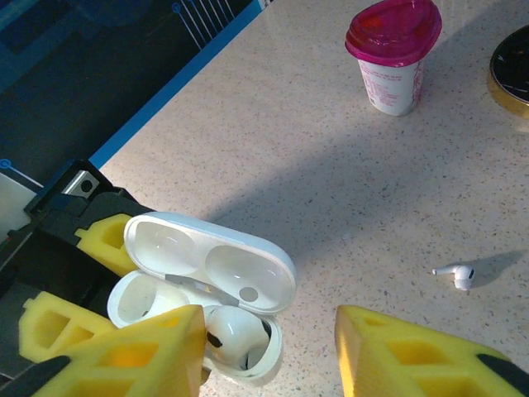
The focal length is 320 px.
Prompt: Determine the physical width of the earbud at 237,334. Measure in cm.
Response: Maybe 1.8 cm.

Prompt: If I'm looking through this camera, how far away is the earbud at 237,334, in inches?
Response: 3.5 in.

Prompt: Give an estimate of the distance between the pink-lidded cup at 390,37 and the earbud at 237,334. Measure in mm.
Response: Roughly 343 mm.

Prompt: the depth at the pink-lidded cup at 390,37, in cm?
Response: It's 32.9 cm away.

